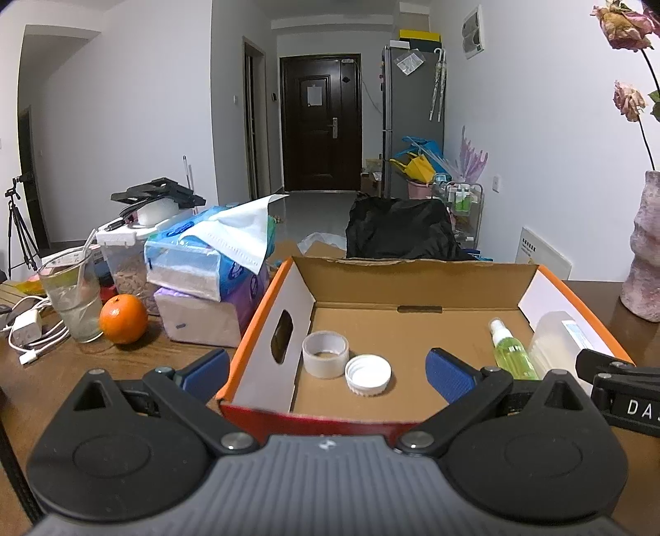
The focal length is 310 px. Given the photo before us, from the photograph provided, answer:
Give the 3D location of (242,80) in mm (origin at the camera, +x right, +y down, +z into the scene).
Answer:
(-914, -2069, 2720)

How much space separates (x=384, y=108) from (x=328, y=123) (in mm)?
1835

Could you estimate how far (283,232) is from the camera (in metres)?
2.936

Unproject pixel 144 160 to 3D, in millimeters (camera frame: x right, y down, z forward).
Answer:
(-1682, -1054, 2324)

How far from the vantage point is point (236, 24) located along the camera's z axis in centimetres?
224.4

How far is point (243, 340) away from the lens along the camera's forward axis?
0.222 m

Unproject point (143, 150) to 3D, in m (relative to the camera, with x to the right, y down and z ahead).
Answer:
(-1.682, -1.140, 2.283)

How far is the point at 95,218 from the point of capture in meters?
2.602

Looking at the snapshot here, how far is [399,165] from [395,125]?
0.418 metres

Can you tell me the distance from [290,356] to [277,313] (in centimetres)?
4.2

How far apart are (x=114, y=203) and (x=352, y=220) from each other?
8.504 feet

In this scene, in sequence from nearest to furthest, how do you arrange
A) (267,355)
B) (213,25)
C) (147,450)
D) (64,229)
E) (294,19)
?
(147,450), (267,355), (213,25), (64,229), (294,19)

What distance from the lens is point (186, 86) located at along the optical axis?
2.043 metres

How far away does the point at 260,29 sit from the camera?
2.943 meters

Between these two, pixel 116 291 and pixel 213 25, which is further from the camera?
pixel 213 25

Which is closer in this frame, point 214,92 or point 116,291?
point 116,291

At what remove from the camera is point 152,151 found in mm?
2288

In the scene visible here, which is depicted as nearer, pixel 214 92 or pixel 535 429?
pixel 535 429

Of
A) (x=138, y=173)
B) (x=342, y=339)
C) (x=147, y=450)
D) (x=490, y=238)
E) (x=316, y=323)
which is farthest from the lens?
(x=138, y=173)

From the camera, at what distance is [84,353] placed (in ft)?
0.962

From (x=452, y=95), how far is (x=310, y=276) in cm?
258.4

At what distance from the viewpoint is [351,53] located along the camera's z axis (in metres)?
3.567

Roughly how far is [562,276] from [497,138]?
962 millimetres
